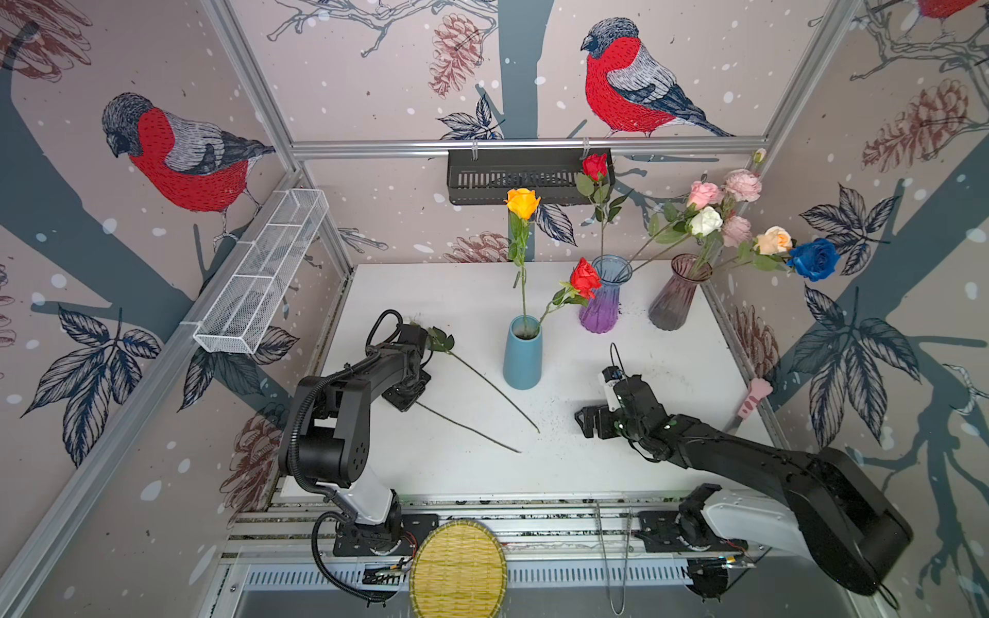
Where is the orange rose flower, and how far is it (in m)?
(521, 203), 0.733 m
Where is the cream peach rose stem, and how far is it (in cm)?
(767, 250), 69.0 cm
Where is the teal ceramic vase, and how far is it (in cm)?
(523, 357), 85.3 cm
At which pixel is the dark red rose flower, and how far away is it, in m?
(593, 182), 0.870 m
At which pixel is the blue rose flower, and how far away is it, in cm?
(815, 260), 64.2 cm
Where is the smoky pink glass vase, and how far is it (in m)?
(670, 306), 1.014 m
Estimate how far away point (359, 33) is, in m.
0.80
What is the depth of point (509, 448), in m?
0.85
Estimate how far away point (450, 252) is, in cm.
126.0
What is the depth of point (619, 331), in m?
1.08
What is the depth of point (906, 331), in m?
0.62
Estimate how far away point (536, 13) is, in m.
0.79
